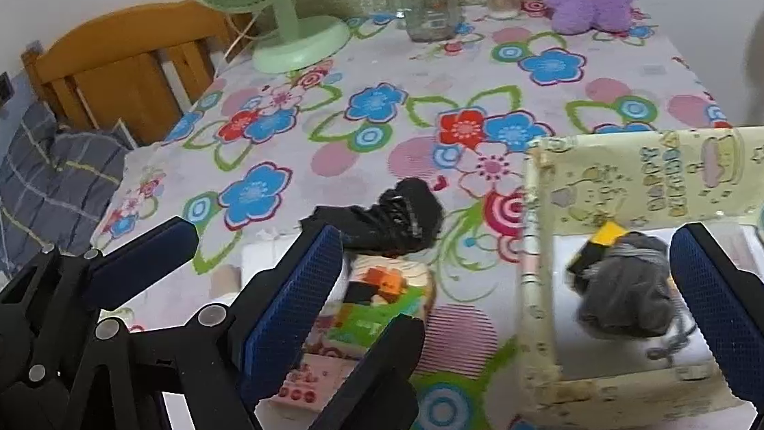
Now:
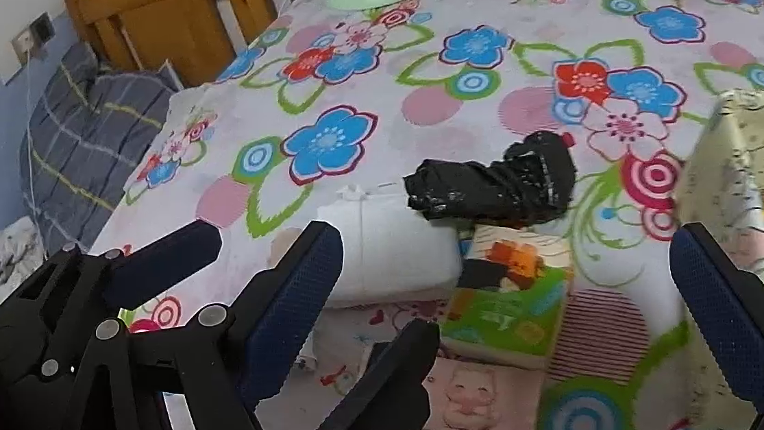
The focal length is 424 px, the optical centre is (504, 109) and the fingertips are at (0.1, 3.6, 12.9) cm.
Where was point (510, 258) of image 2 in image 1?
[380, 280]
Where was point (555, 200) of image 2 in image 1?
[419, 233]
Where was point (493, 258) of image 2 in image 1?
[367, 280]
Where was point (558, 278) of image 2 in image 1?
[417, 294]
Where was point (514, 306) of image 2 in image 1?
[382, 316]
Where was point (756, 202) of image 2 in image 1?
[531, 230]
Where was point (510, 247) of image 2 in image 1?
[381, 271]
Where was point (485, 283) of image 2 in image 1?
[361, 299]
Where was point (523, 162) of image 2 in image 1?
[392, 204]
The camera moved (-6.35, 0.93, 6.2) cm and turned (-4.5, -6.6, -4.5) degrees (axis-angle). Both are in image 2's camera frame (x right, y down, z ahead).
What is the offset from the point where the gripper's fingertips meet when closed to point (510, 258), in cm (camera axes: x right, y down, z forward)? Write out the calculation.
In image 1: (380, 280)
Lens distortion: too large to triangulate
Depth by eye ≈ 21.6 cm
Right of the camera ≈ 0.3 cm
Down from the camera ≈ 7.9 cm
From the fingertips = (right, down, depth) - fingertips = (0.3, 7.9, 21.6) - (0.1, 3.6, 12.9) = (0.2, 4.3, 8.7) cm
Is that point where the fingertips would close? no
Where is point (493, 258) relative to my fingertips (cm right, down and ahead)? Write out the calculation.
In image 1: (367, 280)
Lens distortion: too large to triangulate
Depth by eye ≈ 21.5 cm
Right of the camera ≈ -0.6 cm
Down from the camera ≈ 7.9 cm
From the fingertips = (right, down, depth) - fingertips = (-0.6, 7.9, 21.5) - (0.1, 3.6, 12.9) = (-0.7, 4.3, 8.6) cm
Is that point where the fingertips would close? no
